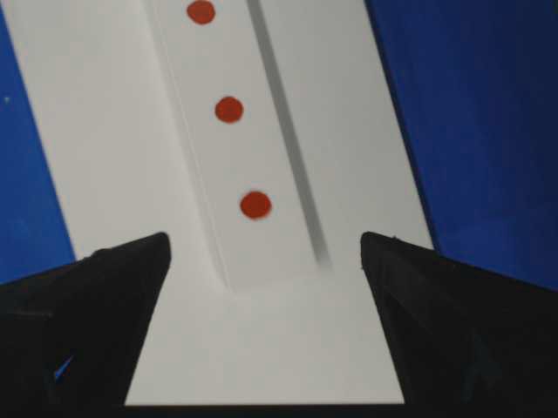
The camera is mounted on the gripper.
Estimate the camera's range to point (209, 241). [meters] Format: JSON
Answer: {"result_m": 0.358}
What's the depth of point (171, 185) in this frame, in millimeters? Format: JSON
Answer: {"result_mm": 356}
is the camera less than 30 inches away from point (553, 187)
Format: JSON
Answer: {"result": true}
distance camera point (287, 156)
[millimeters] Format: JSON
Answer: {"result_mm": 363}
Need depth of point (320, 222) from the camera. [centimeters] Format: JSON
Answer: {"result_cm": 36.9}
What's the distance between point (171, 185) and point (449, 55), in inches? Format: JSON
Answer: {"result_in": 8.2}
